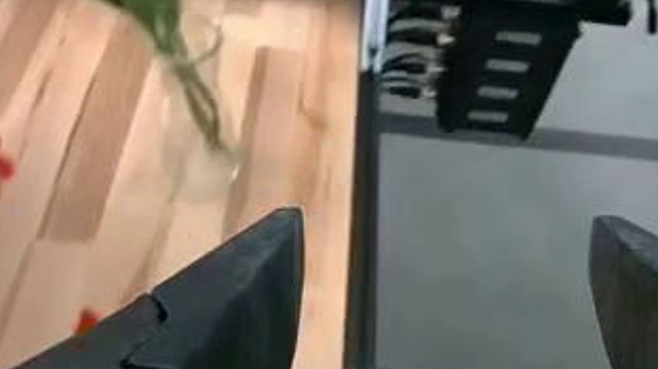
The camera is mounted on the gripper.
Prompt: I'd like to know how much farther pixel (505,296) is than pixel (289,60) from where the camera is.
(a) 34 centimetres
(b) 88 centimetres
(c) 55 centimetres
(d) 141 centimetres
Response: (b)

Prompt: I'd like to know how much farther pixel (129,117) is than pixel (317,298) from where the camera is.
(a) 4 centimetres
(b) 8 centimetres
(c) 36 centimetres
(d) 17 centimetres
Response: (b)

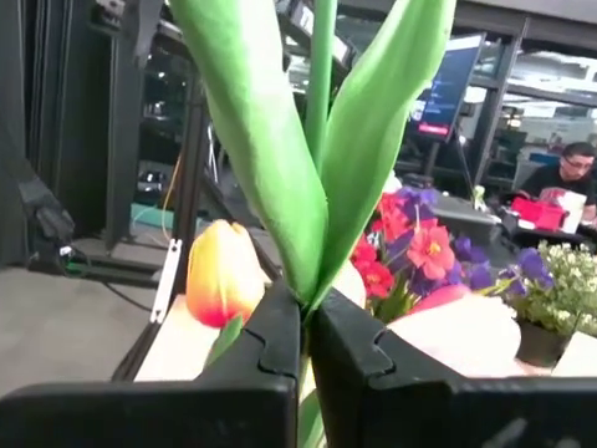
Prompt: I'd like to know how much farther pixel (555,237) is than pixel (185,254) from where the camera is.
(a) 90 centimetres
(b) 169 centimetres
(c) 48 centimetres
Response: (b)

Prompt: I'd like to know how much farther pixel (529,118) is than pixel (131,240) from where the camera is.
(a) 148 centimetres
(b) 74 centimetres
Response: (b)

